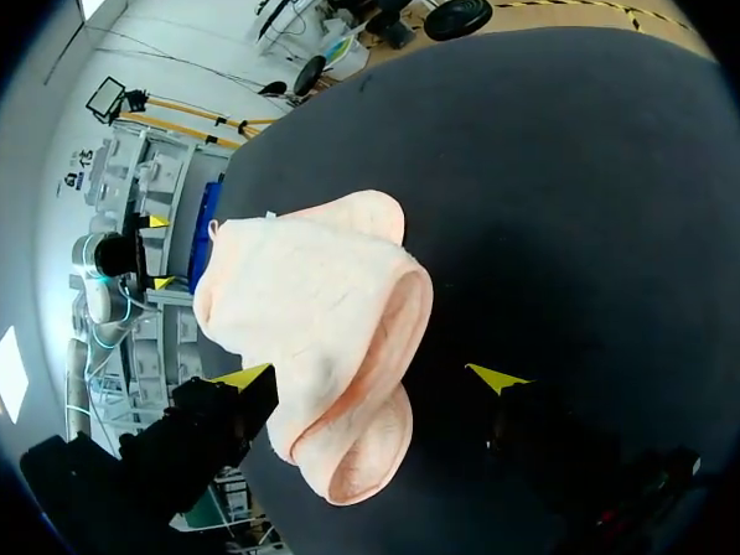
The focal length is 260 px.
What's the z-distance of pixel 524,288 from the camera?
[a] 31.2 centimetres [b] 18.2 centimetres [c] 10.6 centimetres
[c] 10.6 centimetres
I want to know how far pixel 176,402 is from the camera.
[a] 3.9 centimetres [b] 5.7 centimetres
[b] 5.7 centimetres
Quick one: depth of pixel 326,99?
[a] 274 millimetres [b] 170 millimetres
[a] 274 millimetres
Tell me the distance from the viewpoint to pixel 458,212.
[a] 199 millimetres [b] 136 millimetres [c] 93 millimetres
[b] 136 millimetres
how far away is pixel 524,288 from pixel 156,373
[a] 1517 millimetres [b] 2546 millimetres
[b] 2546 millimetres
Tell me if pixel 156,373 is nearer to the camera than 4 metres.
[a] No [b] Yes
[b] Yes
